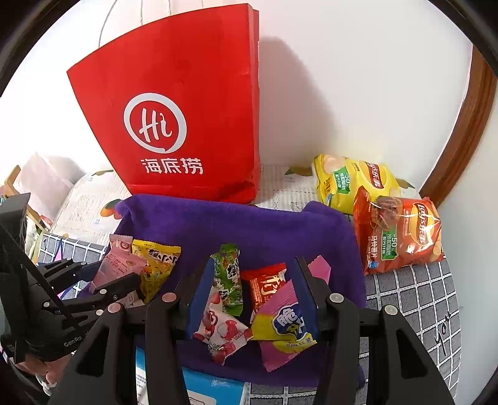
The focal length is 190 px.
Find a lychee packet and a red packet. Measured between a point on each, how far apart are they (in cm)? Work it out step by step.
Lychee packet: at (223, 335), depth ≈ 16.2 cm
Red packet: at (268, 288), depth ≈ 20.2 cm
Gap in the image plane ≈ 6.0 cm
Depth gap = 20.2 - 16.2 = 4.0 cm
Total distance = sqrt(gap in the image plane^2 + depth gap^2) = sqrt(6.0^2 + 4.0^2) = 7.2 cm
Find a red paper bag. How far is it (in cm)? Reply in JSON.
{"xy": [187, 125], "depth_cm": 18.1}
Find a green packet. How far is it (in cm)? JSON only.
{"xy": [229, 280], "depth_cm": 19.3}
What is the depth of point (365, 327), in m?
0.062
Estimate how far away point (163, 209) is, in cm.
27.2
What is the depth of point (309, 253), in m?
0.241
